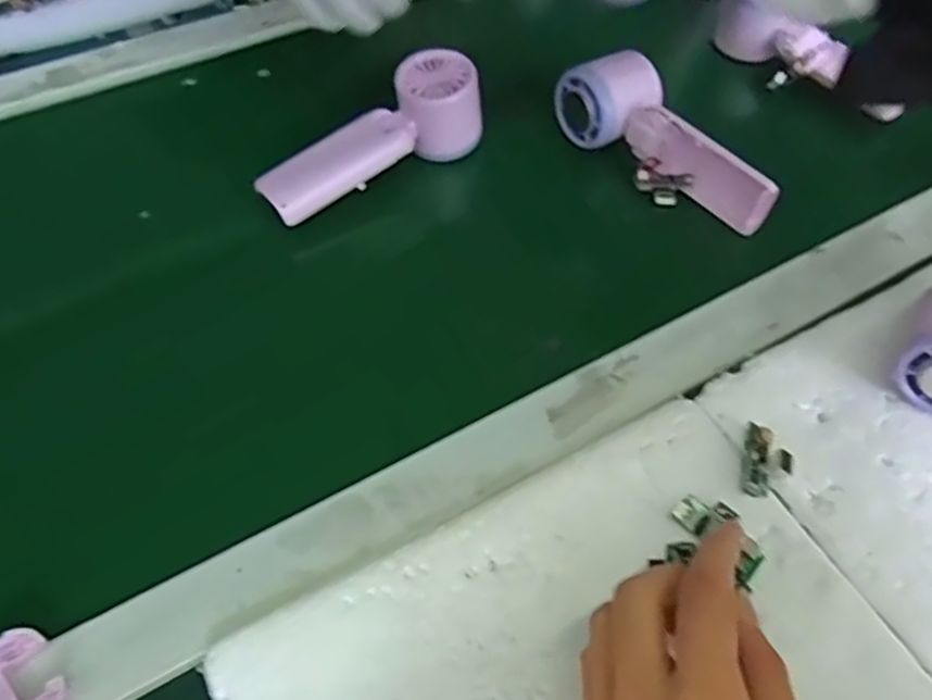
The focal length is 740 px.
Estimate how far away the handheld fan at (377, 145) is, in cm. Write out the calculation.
Endpoints: (288, 226), (478, 72)
True span ≈ 16.5 cm
Apparent span = √((478 - 288)² + (226 - 72)²) = 245 px
Depth = focal length × true span / apparent span = 740 × 16.5 / 245 = 49.8 cm
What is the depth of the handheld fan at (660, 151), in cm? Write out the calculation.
Endpoints: (575, 67), (748, 236)
True span ≈ 16.6 cm
Apparent span = √((748 - 575)² + (236 - 67)²) = 242 px
Depth = focal length × true span / apparent span = 740 × 16.6 / 242 = 50.8 cm
